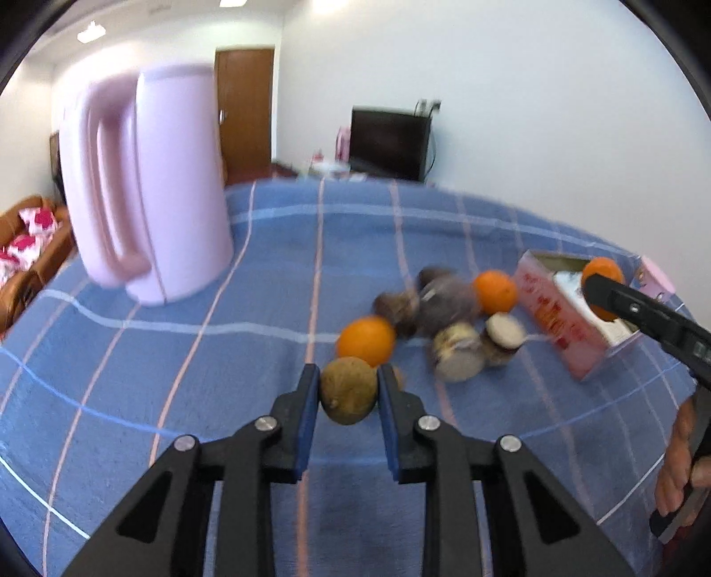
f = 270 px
Query: What's the camera depth reading for the spot at (301, 417)? Answer in mm. Roughly is fine. Write numbers in words.
Result: eighty-four millimetres
Query: What's the camera depth reading for the spot at (409, 263)? Answer in mm. Roughly is fine. Write numbers in words.
Result: two hundred ninety-one millimetres
Query: What's the camera depth reading for the tall pink kettle at (147, 187)? Answer in mm. Roughly is fine. Write numbers in words.
Result: one hundred fifty-five millimetres
Query: What's the camera depth reading for the small brown-green fruit at (349, 393)? Answer in mm. Roughly is fine. Write numbers in words.
Result: one hundred six millimetres
Query: What's the camera depth reading for the box at (565, 320)? Answer in mm. Roughly is fine. Write numbers in words.
Result: one hundred ninety-six millimetres
Query: What's the camera depth reading for the spot at (297, 244)? Answer in mm. Roughly is fine. Write numbers in words.
Result: two hundred ninety-nine millimetres
